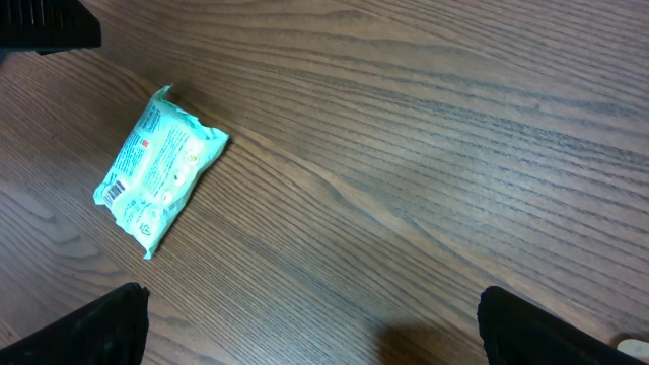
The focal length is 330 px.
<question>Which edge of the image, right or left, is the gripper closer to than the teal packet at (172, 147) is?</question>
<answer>right</answer>
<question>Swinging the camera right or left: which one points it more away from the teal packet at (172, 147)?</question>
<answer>right</answer>
